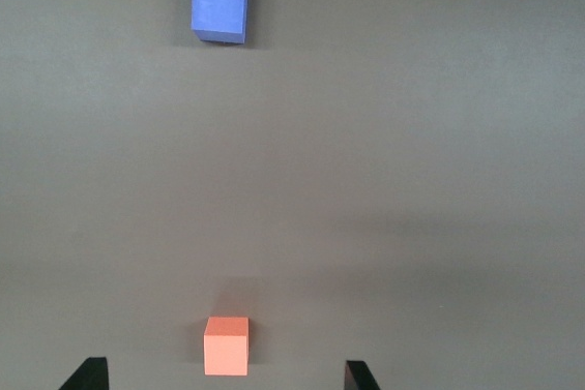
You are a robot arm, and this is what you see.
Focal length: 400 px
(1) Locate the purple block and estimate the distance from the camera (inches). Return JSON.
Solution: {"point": [218, 6], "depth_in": 17.9}
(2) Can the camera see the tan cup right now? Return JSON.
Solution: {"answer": false}
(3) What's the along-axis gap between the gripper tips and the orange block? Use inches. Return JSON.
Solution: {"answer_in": 15.3}
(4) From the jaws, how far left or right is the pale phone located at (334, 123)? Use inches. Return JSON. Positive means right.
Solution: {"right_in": null}
